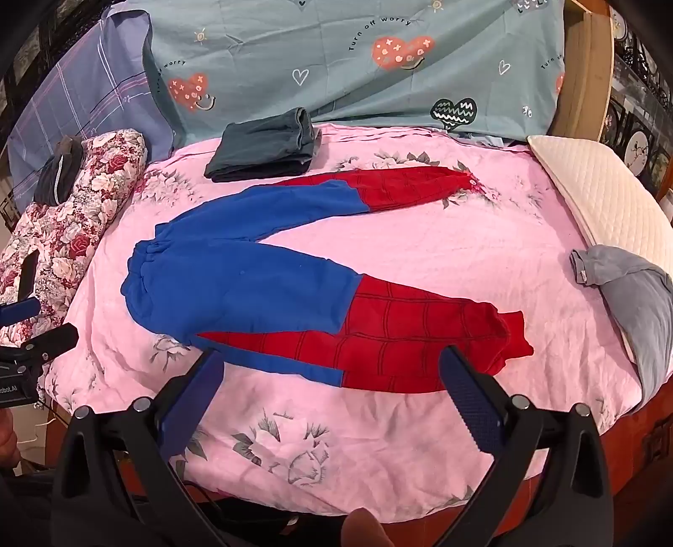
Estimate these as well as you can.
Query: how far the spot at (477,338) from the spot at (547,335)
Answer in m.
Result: ~0.151m
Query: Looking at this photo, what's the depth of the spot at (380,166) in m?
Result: ~0.525m
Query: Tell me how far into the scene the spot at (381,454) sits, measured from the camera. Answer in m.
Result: ~0.203m
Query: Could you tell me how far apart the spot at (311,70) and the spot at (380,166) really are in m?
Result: ~0.330m
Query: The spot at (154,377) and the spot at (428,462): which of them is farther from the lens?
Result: The spot at (154,377)
